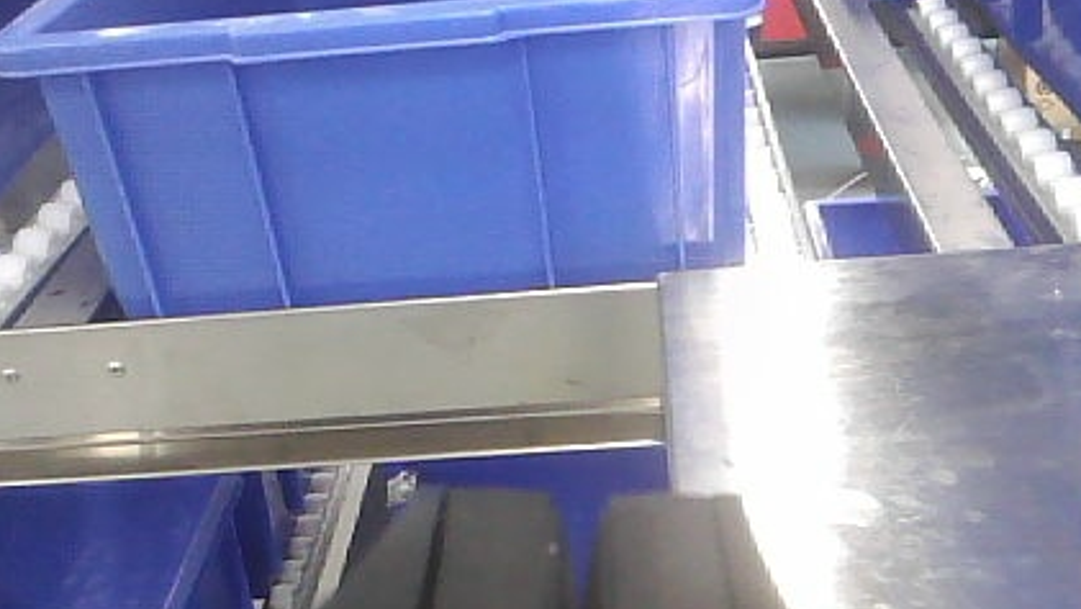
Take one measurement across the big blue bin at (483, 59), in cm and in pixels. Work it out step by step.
True size ≈ 32.1 cm
Edges: (47, 94), (743, 39)
Size in pixels = sqrt((743 - 47)^2 + (94 - 39)^2) = 698 px
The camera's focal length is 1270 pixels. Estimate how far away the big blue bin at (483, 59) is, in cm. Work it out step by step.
Depth = focal length * true size / size in pixels = 1270 * 32.1 / 698 = 58.4 cm
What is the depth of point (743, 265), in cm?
60.2
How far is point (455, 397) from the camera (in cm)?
65.0
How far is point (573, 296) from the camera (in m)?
0.62
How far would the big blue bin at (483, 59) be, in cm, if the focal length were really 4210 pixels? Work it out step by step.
Depth = focal length * true size / size in pixels = 4210 * 32.1 / 698 = 193.6 cm
